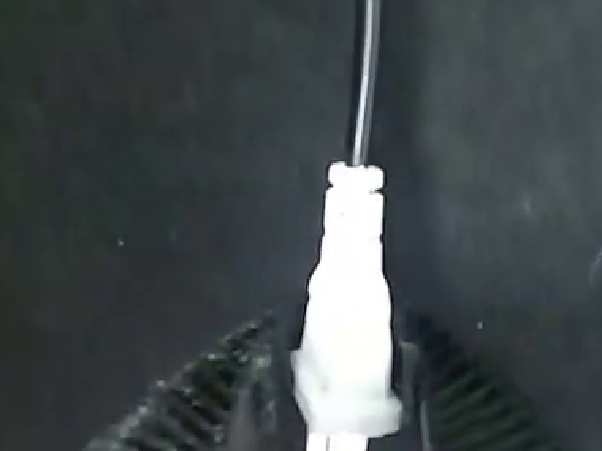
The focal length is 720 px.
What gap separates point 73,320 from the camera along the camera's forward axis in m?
0.14

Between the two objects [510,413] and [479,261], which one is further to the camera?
[479,261]

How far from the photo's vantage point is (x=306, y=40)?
113 mm

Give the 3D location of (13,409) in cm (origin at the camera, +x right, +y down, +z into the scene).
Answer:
(-5.5, 3.6, 14.3)

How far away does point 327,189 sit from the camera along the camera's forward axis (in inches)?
4.76

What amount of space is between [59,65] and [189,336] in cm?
5.1

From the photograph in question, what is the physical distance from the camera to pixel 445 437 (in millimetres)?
96

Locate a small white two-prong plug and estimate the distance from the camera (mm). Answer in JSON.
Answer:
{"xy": [347, 277], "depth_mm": 113}

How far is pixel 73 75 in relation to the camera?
119 mm

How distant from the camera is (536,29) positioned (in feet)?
0.36

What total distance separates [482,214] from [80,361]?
0.259ft

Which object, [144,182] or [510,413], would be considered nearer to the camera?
[510,413]

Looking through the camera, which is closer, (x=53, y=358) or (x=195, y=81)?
(x=195, y=81)

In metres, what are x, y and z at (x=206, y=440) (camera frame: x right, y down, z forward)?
(-0.013, 0.029, 0.098)

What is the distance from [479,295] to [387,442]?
0.116 feet

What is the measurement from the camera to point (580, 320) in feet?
0.41

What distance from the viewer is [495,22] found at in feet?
0.36

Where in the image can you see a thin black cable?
(363, 16)

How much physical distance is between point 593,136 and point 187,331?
78mm
